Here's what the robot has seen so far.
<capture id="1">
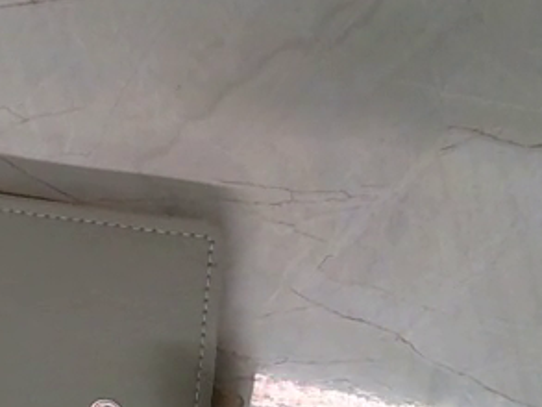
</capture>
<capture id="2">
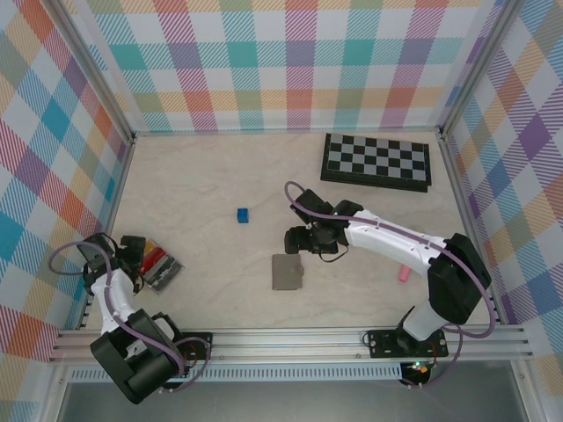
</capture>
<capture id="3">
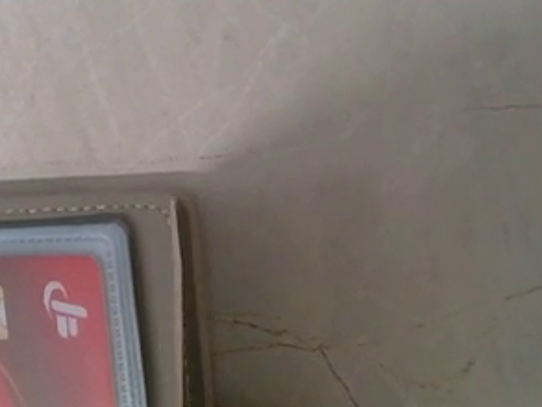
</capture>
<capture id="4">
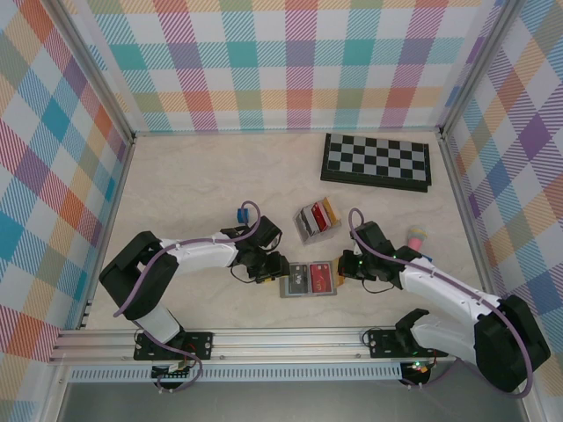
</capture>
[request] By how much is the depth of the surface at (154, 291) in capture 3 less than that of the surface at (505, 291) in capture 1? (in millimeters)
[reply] 45 mm
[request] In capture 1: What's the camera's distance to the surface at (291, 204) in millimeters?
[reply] About 176 mm
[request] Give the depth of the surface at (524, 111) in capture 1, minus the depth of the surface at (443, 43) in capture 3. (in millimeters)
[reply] 52 mm
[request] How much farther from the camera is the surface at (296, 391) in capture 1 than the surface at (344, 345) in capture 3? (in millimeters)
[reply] 59 mm
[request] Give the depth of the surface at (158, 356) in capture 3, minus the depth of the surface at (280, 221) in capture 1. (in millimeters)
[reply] -49 mm
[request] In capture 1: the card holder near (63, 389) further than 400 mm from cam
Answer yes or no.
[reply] No
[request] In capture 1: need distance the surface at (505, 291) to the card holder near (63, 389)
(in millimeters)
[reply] About 109 mm
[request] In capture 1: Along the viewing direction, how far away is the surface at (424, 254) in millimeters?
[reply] About 175 mm
